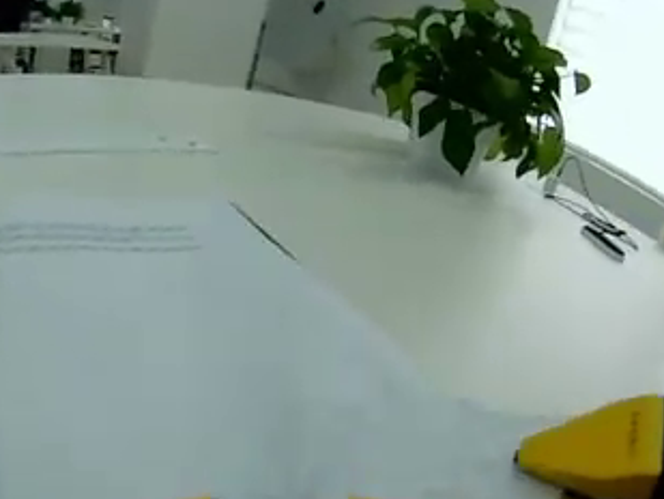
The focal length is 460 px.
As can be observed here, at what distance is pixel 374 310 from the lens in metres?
0.268

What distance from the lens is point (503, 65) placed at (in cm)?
66.8

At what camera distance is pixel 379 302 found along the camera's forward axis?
10.95 inches

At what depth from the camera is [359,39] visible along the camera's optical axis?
9.533 ft

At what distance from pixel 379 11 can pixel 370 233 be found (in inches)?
117.71

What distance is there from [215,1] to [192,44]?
0.318 metres

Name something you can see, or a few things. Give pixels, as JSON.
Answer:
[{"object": "potted plant", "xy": [473, 80]}]

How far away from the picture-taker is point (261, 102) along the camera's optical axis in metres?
0.958

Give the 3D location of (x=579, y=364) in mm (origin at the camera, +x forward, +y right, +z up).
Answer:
(291, 184, -79)

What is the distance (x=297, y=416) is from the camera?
0.156 m

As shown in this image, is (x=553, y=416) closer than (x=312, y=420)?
No

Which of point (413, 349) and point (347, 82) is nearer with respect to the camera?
point (413, 349)

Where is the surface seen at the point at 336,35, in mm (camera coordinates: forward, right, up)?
(3006, 61, 1540)

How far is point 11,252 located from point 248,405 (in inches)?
5.79

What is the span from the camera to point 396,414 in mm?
172

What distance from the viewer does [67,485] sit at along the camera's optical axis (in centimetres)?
10.0

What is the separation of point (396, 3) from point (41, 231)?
122.09 inches

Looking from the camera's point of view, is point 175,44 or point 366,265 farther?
point 175,44
